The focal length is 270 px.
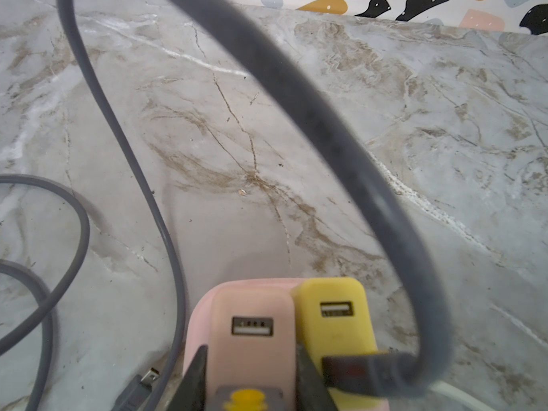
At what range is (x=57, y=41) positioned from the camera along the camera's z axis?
0.761 feet

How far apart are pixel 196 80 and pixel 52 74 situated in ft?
0.407

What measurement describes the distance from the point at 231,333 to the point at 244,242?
0.352ft

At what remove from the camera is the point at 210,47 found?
256mm

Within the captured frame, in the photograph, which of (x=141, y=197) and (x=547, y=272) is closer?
(x=141, y=197)

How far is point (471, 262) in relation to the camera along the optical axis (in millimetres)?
203

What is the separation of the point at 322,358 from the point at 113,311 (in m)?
0.131

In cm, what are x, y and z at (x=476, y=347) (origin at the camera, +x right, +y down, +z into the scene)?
(12.5, 8.2, 17.9)

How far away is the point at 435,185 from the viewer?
0.743 ft

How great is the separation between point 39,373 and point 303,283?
153mm

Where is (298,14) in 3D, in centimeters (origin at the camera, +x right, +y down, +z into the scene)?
(2.5, -19.3, 29.5)

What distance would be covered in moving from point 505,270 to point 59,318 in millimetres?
293

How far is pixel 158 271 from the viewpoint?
16.6cm

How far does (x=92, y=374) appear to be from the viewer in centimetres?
13.9

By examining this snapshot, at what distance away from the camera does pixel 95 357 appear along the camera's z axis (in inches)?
5.61

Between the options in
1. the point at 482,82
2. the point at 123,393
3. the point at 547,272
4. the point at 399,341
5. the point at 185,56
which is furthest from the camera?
the point at 482,82

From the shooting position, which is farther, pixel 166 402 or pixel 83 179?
pixel 83 179

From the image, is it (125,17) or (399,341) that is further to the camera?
(125,17)

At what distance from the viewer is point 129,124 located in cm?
20.7

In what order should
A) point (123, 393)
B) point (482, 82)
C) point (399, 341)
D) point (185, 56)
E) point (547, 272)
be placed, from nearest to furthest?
point (123, 393), point (399, 341), point (547, 272), point (185, 56), point (482, 82)

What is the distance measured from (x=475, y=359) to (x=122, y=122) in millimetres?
289

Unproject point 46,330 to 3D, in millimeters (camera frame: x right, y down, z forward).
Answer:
(-131, 67, 143)

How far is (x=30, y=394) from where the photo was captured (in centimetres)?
13.1
